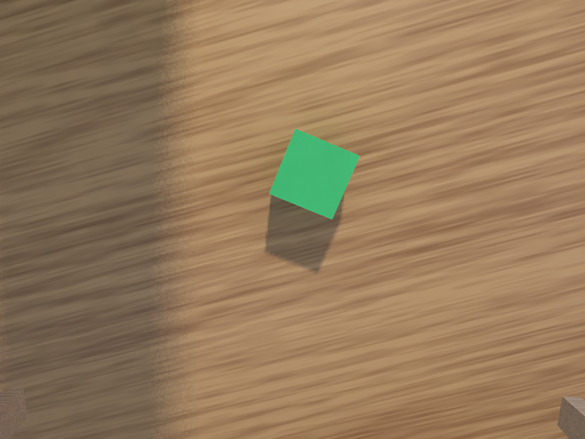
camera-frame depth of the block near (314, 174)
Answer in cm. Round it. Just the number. 16
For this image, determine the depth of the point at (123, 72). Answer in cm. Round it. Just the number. 18
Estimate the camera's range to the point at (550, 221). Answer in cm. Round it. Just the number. 20
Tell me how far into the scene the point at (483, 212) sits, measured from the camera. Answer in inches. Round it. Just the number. 8
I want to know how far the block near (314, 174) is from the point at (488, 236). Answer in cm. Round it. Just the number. 10
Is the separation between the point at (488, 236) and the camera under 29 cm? yes
